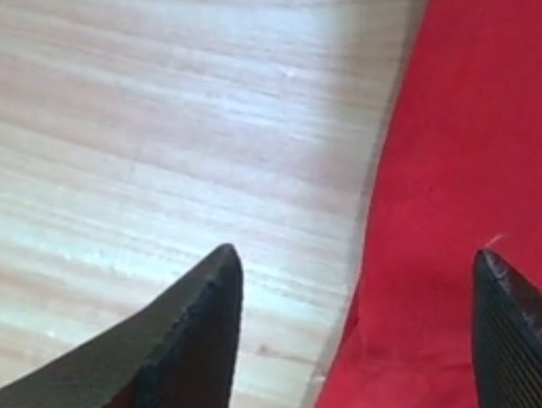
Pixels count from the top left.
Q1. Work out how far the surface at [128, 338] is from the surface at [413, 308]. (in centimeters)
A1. Around 14.1 centimetres

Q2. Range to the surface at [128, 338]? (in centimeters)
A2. Around 10.4 centimetres

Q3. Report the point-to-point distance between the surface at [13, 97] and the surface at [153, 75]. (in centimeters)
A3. Around 4.1 centimetres

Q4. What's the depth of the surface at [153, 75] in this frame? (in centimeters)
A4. Around 22.2 centimetres

